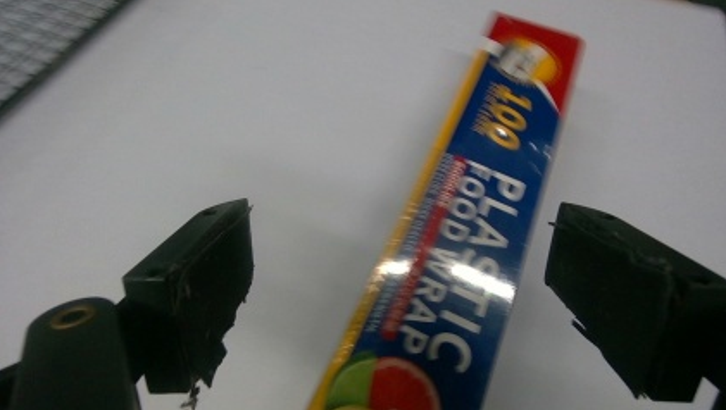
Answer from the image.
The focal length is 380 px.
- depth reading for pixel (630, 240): 0.074 m.
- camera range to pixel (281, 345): 0.182 m.
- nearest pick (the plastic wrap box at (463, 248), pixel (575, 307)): Pixel (575, 307).
